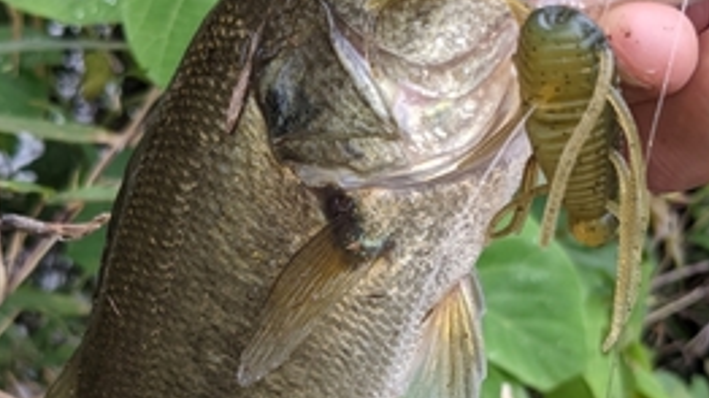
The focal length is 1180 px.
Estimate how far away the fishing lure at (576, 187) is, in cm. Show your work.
Edge pixels: (546, 5), (609, 350)
True size ≈ 7.1 cm
Apparent size = √((609 - 546)² + (350 - 5)²) = 351 px
Depth = focal length × true size / apparent size = 1180 × 7.1 / 351 = 23.9 cm
